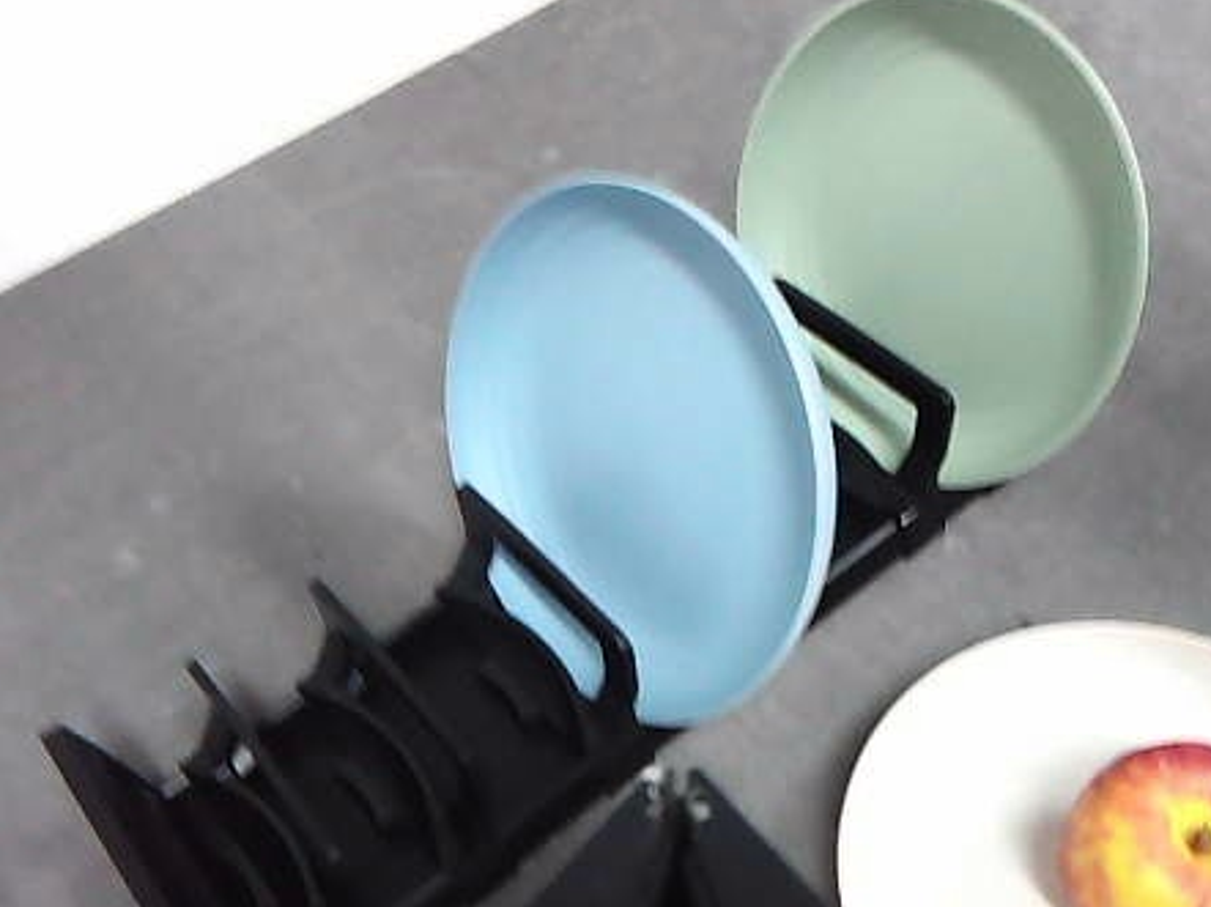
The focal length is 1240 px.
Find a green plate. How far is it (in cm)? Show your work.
Pixel: (938, 163)
Edge pixels: (815, 29), (1109, 387)
Size in pixels = sqrt((1109 - 815)^2 + (387 - 29)^2) = 463 px
Physical size ≈ 18.8 cm
Distance from the camera = focal length * physical size / size in pixels = 1240 * 18.8 / 463 = 50.3 cm
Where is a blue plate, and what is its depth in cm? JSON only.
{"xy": [639, 415], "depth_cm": 47.0}
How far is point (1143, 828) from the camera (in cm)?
39.1
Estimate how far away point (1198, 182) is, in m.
0.67
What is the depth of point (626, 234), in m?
0.44
